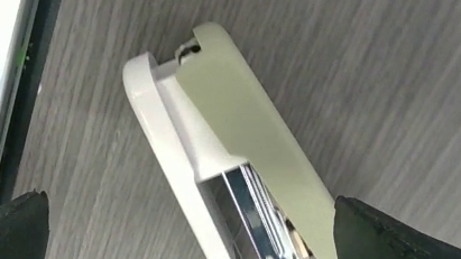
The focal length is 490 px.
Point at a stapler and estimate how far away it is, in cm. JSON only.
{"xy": [219, 135], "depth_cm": 15.7}
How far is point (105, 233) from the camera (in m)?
0.204
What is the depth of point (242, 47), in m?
0.174
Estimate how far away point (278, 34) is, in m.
0.173
